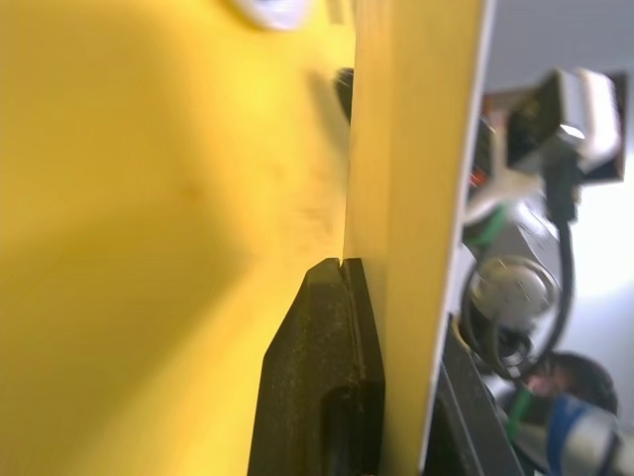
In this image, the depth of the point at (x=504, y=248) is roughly 28.2 centimetres.
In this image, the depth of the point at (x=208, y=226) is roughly 12.6 centimetres.
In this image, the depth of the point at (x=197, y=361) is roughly 11.6 centimetres.
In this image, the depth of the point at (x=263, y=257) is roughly 16.0 centimetres.
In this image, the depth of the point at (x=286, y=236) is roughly 18.2 centimetres.
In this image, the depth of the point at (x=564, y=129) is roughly 17.6 centimetres.
